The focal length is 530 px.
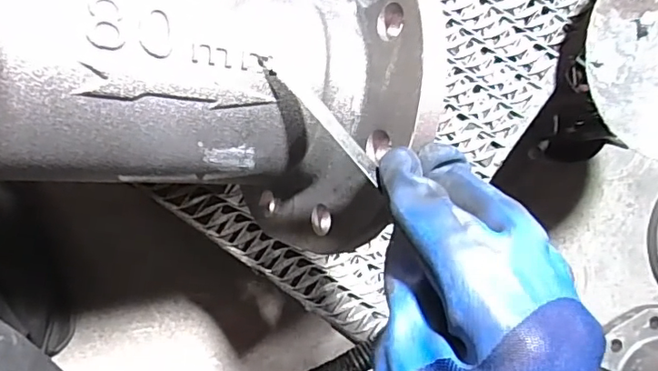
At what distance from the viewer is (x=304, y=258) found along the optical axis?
420mm

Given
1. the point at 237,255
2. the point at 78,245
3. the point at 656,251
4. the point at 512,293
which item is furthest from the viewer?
the point at 656,251

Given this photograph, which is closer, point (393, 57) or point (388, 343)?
point (388, 343)

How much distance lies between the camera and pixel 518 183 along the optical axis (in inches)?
27.49

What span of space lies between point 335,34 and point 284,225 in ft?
0.400

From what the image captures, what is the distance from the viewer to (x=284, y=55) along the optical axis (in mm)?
241

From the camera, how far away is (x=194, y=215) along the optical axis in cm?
40.1

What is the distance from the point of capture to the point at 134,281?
0.591m

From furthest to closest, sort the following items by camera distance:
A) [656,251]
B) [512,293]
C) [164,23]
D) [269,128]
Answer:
[656,251]
[269,128]
[164,23]
[512,293]

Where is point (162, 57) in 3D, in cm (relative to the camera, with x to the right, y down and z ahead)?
(-6.6, -5.1, 21.1)

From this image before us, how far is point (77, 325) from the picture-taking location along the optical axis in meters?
0.589

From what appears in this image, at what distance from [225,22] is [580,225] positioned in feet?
2.021

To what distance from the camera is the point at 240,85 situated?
23.1 centimetres

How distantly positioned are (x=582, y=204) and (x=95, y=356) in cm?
62.4

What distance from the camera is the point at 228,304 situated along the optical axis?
620mm

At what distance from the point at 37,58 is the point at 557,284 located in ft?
0.671

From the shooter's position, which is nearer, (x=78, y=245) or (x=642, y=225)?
(x=78, y=245)

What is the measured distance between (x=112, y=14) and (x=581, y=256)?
666 mm

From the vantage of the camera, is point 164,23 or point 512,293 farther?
point 164,23

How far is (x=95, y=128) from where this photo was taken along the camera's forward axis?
21.0 centimetres

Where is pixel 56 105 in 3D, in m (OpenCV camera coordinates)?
(-0.100, -0.029, 0.196)

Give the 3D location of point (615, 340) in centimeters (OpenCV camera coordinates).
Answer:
(37.7, 20.4, 69.9)

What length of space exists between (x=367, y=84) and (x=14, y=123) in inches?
6.11
